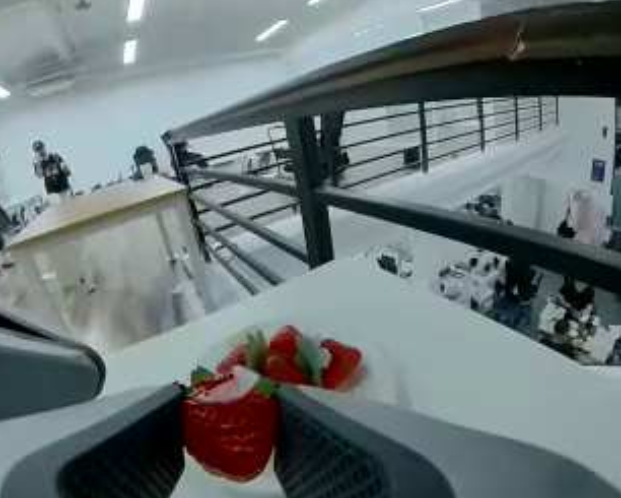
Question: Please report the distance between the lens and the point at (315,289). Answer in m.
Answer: 0.334 m

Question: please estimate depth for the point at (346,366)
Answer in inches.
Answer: 8.2 in

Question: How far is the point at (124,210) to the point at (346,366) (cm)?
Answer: 122.5 cm

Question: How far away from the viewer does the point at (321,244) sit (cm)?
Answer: 71.1 cm

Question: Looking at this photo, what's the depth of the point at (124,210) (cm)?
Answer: 111.2 cm

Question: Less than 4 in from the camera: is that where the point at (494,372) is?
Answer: no

